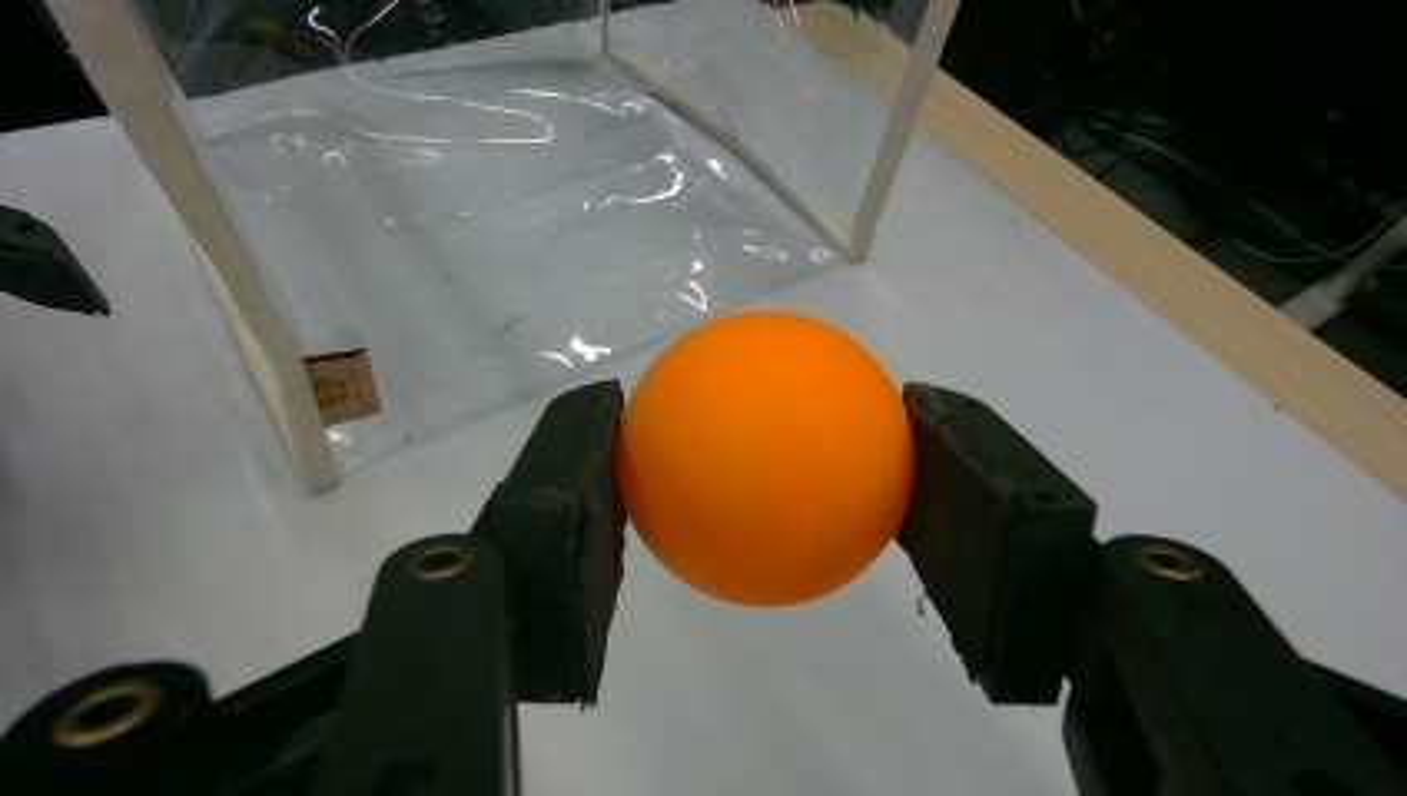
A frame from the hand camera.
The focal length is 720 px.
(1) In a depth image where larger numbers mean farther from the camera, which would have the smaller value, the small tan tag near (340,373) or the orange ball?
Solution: the orange ball
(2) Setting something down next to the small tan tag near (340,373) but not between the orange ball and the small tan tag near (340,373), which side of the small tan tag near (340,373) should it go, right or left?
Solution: left
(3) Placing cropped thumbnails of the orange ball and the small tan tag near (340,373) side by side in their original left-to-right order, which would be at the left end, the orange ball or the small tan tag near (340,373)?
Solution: the small tan tag
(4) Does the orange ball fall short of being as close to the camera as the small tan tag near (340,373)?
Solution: no
